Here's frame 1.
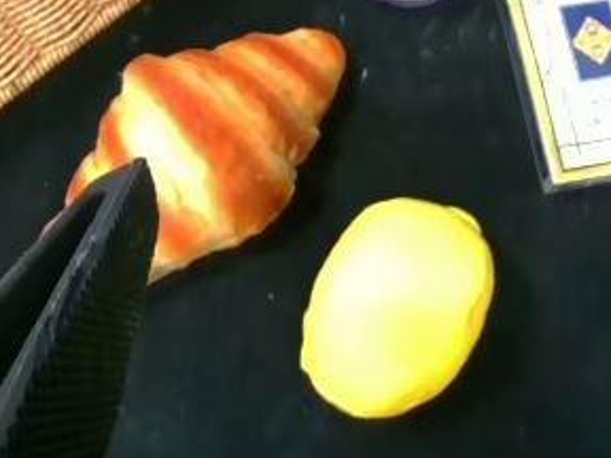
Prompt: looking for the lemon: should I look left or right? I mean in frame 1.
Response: Right

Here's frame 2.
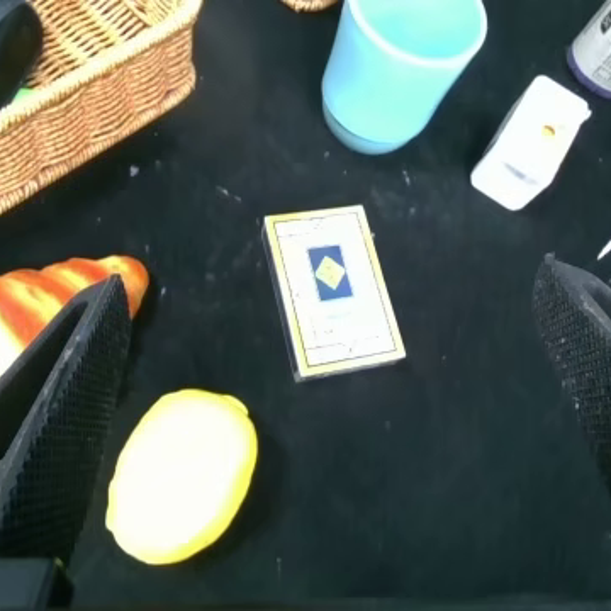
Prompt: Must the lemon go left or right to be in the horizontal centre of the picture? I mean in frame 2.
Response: Right

